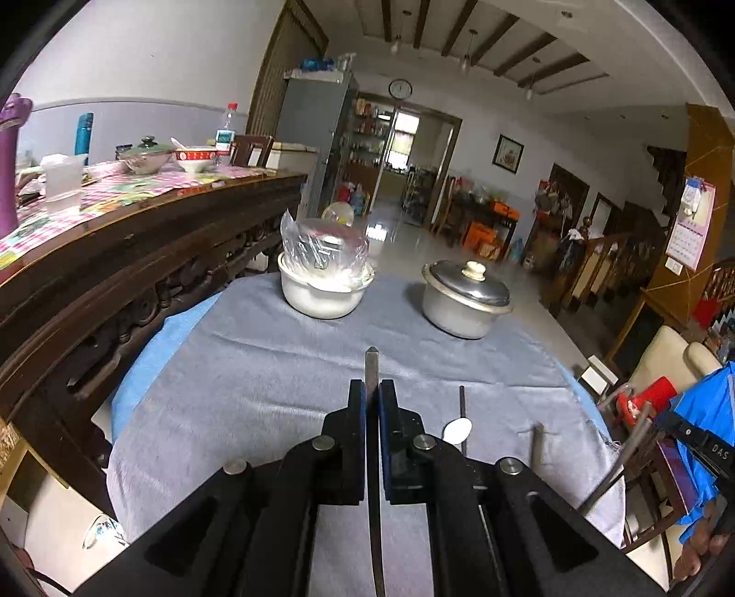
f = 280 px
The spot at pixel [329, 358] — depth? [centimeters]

42.7 centimeters

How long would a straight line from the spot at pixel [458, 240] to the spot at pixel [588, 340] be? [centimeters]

264.0 centimeters

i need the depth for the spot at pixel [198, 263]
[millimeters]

433 millimeters

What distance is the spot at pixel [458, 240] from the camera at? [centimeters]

422.3 centimeters

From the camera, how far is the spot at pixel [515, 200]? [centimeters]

407.2 centimeters

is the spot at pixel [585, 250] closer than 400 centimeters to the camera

Yes

